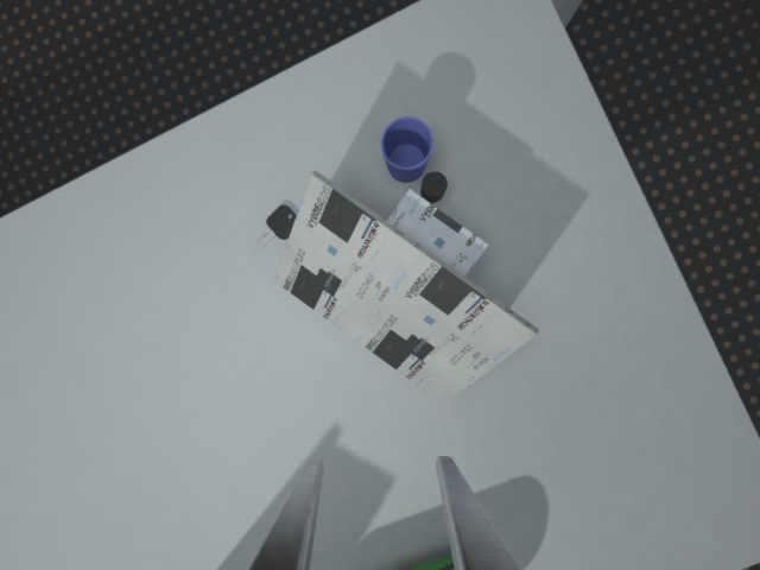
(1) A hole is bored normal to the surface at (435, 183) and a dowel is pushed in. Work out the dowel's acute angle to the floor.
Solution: About 90°
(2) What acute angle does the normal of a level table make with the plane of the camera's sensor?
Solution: About 86°
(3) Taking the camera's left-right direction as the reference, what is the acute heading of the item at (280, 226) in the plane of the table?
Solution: About 42°
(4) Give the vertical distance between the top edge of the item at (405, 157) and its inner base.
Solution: About 0.05 metres
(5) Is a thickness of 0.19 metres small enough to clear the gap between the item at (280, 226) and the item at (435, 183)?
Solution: No
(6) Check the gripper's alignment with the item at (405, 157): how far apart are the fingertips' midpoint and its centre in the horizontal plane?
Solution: About 0.14 metres
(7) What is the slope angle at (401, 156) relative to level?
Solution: About 0°
